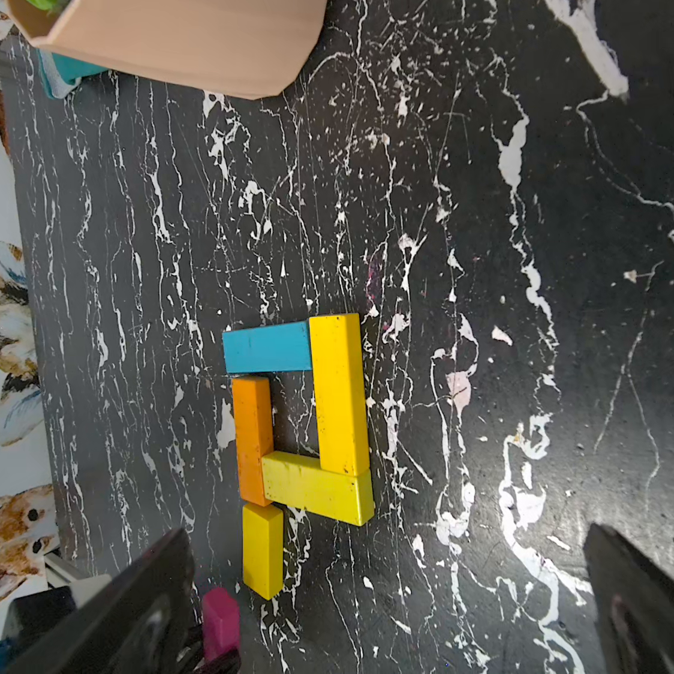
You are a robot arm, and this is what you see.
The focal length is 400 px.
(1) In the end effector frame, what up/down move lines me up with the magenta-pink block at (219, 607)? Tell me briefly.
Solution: About 21.2 centimeters down.
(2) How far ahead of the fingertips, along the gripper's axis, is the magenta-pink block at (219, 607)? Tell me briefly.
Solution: Still 10.8 centimeters.
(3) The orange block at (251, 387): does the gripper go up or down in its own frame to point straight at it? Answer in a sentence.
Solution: You'd move down.
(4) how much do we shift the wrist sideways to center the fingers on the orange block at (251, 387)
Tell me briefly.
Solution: Estimate: 10.4 centimeters left.
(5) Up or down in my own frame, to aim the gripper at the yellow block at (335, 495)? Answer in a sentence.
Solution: It's down in the gripper's frame.
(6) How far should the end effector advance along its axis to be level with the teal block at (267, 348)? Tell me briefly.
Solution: Around 17.5 centimeters to go.
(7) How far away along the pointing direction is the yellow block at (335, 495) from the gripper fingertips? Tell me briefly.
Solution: About 11.6 centimeters.
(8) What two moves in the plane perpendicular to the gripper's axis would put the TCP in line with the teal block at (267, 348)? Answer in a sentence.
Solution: The gripper should go 8.8 centimeters left and 5.2 centimeters down.
